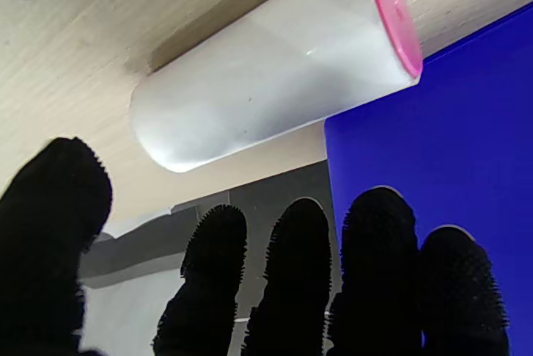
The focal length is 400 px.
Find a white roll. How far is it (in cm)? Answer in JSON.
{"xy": [317, 53], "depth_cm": 11.2}
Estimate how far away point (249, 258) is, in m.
0.510
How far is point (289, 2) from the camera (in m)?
0.115
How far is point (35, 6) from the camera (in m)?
0.124
